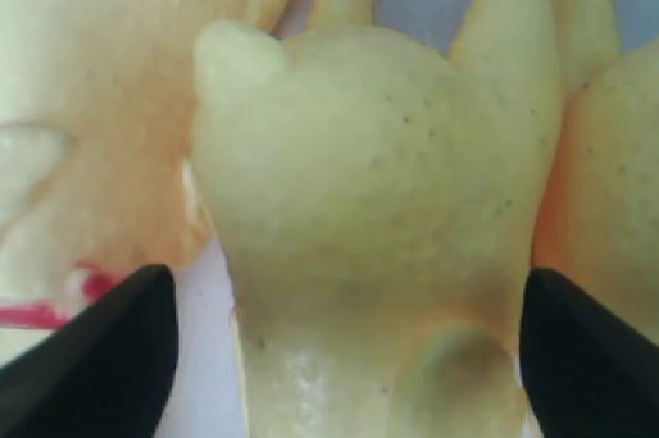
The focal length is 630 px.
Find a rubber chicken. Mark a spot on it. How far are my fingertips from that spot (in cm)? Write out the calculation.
Where the fingertips would meet: pixel (352, 310), depth ≈ 12.0 cm
Rubber chicken: pixel (369, 165), depth ≈ 11.7 cm
Forward = object depth − fingertip depth = 11.7 − 12.0 = -0.3 cm
Right of the fingertips ≈ 0.3 cm
Down from the fingertips ≈ -2.8 cm
Straight-line distance = √(forward² + right² + down²) = √((-0.3)² + 0.3² + (-2.8)²) = 2.8 cm
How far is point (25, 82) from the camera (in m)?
0.126
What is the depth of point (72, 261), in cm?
13.5
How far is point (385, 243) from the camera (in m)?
0.118
